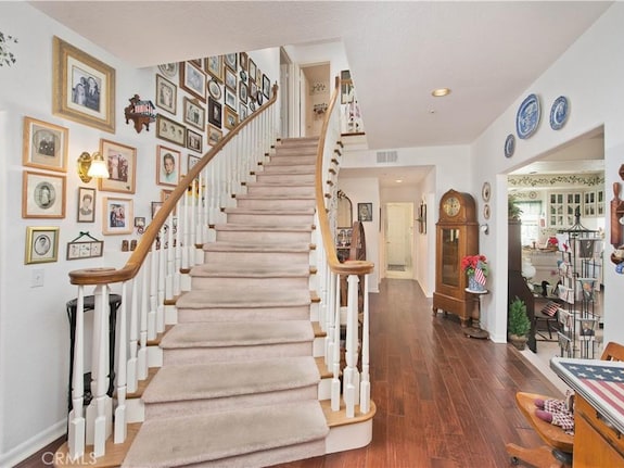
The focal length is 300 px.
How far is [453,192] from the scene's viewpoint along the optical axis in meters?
4.39

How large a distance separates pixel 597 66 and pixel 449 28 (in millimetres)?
945

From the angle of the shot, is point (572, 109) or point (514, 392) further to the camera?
point (514, 392)

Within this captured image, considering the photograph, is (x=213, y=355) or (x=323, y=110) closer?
(x=213, y=355)

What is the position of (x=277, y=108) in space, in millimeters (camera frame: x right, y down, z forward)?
(-615, -2268, 5363)

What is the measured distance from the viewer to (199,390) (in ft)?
6.00

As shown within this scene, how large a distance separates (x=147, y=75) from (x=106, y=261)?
65.0 inches

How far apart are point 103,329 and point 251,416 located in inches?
38.1

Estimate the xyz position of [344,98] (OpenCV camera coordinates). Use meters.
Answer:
(0.64, -2.61, 5.68)

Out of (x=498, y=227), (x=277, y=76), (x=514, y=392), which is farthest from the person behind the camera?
(x=277, y=76)

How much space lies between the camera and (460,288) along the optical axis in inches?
163

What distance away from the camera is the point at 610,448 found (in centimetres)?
97

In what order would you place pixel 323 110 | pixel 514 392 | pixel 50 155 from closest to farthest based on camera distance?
pixel 50 155, pixel 514 392, pixel 323 110

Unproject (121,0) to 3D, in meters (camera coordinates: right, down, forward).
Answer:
(-1.12, -1.38, 1.79)

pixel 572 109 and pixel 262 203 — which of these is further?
pixel 262 203

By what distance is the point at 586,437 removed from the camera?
1.10 m

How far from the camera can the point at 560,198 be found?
6831mm

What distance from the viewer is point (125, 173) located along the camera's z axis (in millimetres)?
2471

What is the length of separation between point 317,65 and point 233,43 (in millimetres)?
4871

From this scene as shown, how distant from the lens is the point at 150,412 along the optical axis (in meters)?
1.80

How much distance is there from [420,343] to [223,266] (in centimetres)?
246

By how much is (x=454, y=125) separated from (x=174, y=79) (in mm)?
3283

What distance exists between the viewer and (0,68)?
1717 millimetres
